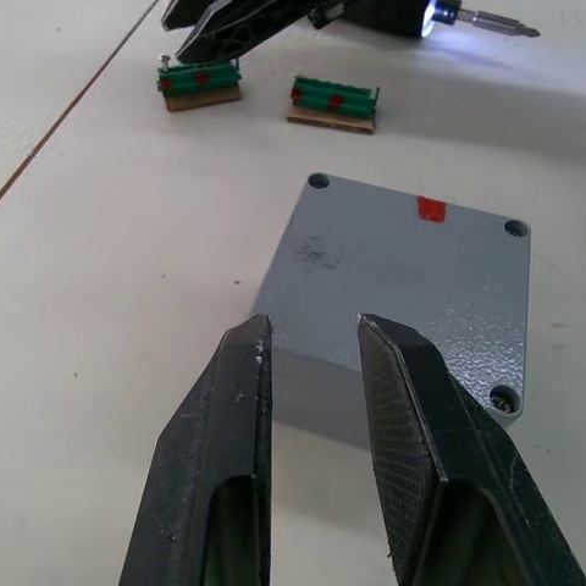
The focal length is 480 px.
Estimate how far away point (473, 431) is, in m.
0.064
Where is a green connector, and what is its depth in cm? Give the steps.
Location: (315, 94)
Opposite edges: (292, 92), (374, 104)
Apparent size = sqrt((374 - 292)**2 + (104 - 92)**2) = 83 px
Actual size ~ 4.6 cm
Depth = focal length * actual size / apparent size = 480 * 4.6 / 83 = 26.6 cm
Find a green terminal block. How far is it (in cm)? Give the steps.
Location: (188, 86)
Opposite edges: (158, 83), (238, 83)
Apparent size = 238 - 158 = 80 px
Actual size ~ 4.6 cm
Depth = focal length * actual size / apparent size = 480 * 4.6 / 80 = 27.6 cm
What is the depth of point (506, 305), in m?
0.140
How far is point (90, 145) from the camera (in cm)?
26.5
